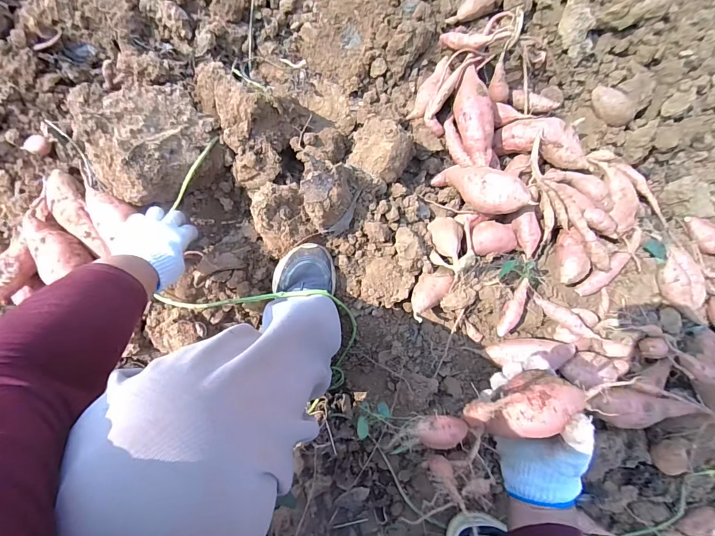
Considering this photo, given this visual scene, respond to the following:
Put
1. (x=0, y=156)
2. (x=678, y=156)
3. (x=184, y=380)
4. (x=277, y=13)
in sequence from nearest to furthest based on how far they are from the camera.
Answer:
1. (x=184, y=380)
2. (x=0, y=156)
3. (x=277, y=13)
4. (x=678, y=156)

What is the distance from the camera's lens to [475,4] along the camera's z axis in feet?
2.343

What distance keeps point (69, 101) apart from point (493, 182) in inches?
29.32

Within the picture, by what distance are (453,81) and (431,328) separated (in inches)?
18.10

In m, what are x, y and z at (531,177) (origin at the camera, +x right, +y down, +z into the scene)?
(0.325, -0.168, 0.677)

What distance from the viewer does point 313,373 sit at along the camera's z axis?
0.449 meters

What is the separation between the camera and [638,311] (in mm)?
662

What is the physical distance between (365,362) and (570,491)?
0.354 m

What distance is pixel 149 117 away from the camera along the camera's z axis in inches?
20.62

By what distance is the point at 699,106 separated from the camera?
2.561ft

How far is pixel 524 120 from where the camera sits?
0.708 m

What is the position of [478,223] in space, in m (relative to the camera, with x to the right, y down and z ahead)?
(0.226, -0.083, 0.674)

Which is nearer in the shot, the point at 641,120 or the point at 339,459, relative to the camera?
the point at 339,459

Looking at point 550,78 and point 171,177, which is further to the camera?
point 550,78

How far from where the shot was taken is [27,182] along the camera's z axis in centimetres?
59.1

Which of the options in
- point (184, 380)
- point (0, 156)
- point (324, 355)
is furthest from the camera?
point (0, 156)

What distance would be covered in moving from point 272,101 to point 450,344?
0.510m

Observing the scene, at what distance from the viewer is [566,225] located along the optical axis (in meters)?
0.674

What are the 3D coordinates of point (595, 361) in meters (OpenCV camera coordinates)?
(0.397, 0.157, 0.602)

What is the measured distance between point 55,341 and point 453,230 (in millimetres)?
532

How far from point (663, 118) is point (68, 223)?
46.09 inches

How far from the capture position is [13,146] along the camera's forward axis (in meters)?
0.591

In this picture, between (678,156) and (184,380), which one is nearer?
(184,380)
